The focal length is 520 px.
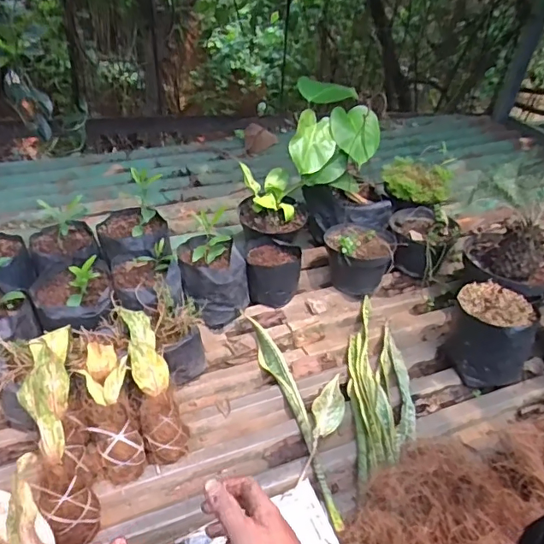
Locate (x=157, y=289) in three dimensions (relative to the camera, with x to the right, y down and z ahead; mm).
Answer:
(-225, 35, 1017)

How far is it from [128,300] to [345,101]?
0.696 meters

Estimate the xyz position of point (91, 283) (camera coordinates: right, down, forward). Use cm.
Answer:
(-37.0, 2.4, 105.8)

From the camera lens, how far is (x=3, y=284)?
1.063 m

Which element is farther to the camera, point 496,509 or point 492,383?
point 492,383

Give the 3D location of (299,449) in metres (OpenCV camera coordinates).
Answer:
(0.050, 0.321, 0.932)

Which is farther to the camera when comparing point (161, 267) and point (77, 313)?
point (161, 267)

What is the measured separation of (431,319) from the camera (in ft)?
3.936

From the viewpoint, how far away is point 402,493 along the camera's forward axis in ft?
2.477

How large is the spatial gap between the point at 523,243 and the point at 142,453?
34.33 inches

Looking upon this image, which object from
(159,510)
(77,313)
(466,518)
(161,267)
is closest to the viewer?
(466,518)

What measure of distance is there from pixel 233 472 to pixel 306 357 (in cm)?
29.0

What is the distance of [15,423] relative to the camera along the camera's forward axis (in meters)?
0.927

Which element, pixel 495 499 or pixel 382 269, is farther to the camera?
pixel 382 269

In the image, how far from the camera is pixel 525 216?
1.113 meters

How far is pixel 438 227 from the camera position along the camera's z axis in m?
1.310

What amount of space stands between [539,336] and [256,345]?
58.9 centimetres

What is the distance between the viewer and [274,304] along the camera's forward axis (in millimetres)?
1227

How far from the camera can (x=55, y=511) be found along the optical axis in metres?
0.735

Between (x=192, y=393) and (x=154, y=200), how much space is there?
0.765 meters

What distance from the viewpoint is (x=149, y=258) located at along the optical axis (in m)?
1.104

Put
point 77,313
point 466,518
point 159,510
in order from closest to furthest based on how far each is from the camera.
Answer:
point 466,518 < point 159,510 < point 77,313

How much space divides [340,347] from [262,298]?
0.225 metres
